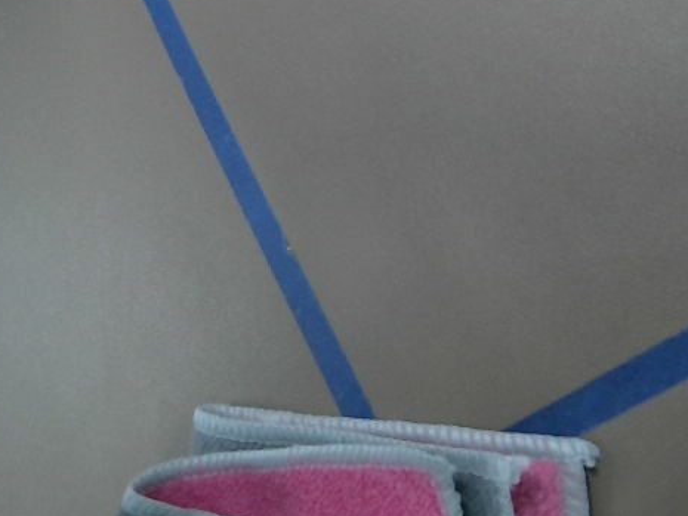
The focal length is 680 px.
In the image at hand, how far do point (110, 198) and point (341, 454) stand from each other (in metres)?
0.143

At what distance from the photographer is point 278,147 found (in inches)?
8.81

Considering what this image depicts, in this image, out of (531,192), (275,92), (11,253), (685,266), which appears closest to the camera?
(685,266)

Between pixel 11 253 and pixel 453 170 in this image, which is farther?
pixel 11 253

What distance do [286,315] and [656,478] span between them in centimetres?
11.5

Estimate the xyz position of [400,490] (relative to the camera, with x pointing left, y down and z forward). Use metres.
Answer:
(-0.014, 0.059, 0.174)

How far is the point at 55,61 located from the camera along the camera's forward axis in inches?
11.49

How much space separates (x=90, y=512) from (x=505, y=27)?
0.223 meters

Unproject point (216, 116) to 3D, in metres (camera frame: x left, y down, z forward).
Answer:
(0.044, -0.049, 0.240)

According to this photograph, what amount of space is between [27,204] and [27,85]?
52mm

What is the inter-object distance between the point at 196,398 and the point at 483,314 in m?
0.108

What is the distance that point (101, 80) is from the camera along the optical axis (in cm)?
27.5

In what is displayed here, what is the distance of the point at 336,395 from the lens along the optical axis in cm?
20.4

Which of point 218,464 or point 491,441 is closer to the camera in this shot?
point 491,441

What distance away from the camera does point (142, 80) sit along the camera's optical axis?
0.262m

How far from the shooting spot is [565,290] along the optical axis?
16.9 centimetres

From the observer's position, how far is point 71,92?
0.285 metres

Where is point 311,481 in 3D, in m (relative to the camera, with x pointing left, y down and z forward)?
(0.009, 0.061, 0.188)

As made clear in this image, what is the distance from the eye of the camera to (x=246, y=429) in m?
0.201

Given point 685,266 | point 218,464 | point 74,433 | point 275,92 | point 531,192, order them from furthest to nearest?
point 74,433, point 275,92, point 218,464, point 531,192, point 685,266

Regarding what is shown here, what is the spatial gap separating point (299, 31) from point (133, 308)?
0.380 ft

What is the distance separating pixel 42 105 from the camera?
29.4cm

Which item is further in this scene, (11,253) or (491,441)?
(11,253)
